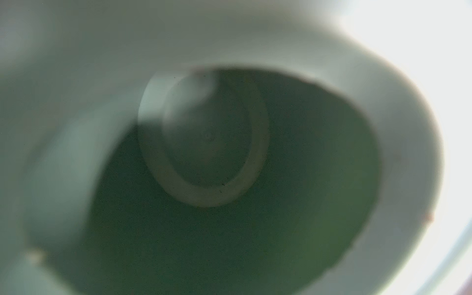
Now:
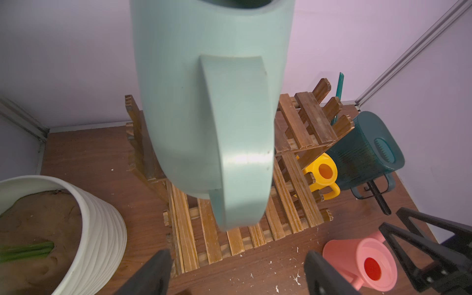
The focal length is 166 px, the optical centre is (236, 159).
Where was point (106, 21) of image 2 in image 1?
out of view
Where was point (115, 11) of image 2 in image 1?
out of view
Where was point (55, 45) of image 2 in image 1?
out of view
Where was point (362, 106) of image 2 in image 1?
out of view
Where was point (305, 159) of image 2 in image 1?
out of view
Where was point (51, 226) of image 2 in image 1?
out of view
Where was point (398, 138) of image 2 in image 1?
out of view
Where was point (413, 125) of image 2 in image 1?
out of view
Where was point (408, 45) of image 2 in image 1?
out of view
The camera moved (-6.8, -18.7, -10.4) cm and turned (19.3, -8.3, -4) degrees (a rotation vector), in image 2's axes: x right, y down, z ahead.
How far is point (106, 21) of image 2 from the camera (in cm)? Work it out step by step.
Match in image 1: out of view, so can't triangulate
Estimated depth ≈ 30.6 cm
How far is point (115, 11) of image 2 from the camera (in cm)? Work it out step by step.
Match in image 1: out of view, so can't triangulate
Estimated depth ≈ 29.8 cm
